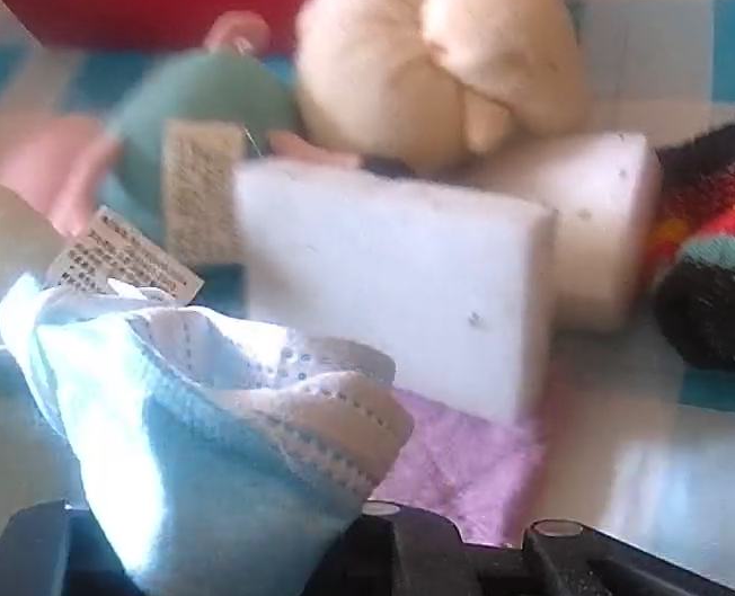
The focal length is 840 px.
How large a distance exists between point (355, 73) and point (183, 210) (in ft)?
0.24

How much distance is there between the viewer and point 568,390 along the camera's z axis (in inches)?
10.34

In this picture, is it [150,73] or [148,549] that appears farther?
[150,73]

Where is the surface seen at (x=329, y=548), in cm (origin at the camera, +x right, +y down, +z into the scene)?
(-0.4, 2.9, 9.4)

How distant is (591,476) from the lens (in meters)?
0.25

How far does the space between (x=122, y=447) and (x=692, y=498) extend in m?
0.19

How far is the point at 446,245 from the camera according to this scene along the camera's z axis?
0.23m

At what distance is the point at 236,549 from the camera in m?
0.09

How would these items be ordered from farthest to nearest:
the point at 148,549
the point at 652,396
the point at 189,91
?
the point at 189,91 → the point at 652,396 → the point at 148,549

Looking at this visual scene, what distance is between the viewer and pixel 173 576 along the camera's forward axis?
0.275ft

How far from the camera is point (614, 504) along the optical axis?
240 mm

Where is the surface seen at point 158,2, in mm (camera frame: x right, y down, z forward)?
(-100, -147, 389)

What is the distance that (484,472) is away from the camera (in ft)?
0.82

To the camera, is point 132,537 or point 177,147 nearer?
point 132,537

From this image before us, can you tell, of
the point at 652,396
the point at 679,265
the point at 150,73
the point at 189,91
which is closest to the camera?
the point at 679,265

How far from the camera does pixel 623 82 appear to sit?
31.2cm

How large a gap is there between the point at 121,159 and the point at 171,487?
216 mm

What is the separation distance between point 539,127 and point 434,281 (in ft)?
0.25

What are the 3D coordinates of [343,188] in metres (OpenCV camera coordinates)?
(-0.007, -0.031, 0.236)

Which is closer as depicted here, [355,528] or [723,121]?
[355,528]

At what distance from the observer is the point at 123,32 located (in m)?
0.43

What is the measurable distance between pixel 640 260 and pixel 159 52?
0.29m

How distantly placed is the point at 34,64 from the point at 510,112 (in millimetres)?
336
